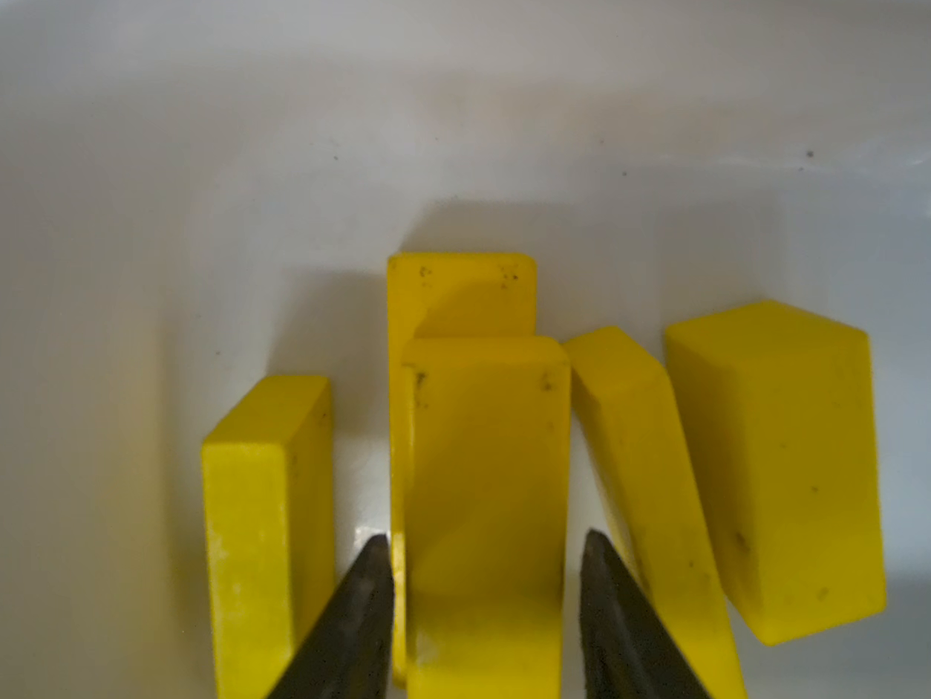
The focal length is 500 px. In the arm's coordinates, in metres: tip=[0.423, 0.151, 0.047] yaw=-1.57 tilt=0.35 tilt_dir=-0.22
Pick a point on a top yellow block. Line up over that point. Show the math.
Top yellow block: at (484, 451)
Spot straight below the gripper: (491, 561)
Gap right in the image ~ -0.001 m
Gap up in the image ~ 0.023 m
Image right, in the arm's axes = (cos(yaw), sin(yaw)) = (cos(-1.57), sin(-1.57)) = (0.001, -1.000)
Image up, in the arm's axes = (-sin(yaw), cos(yaw)) = (1.000, 0.001)
Move = gap right * image right + gap up * image up = -0.001 * (0.001, -1.000) + 0.023 * (1.000, 0.001) = (0.023, 0.001) m
Goal = tip + move = (0.423, 0.151) + (0.023, 0.001) = (0.446, 0.152) m
Length of the move = sqrt(0.023**2 + 0.001**2) = 0.023 m
Already lined up (within 0.02 m)? 0.023 >= 0.02, so no
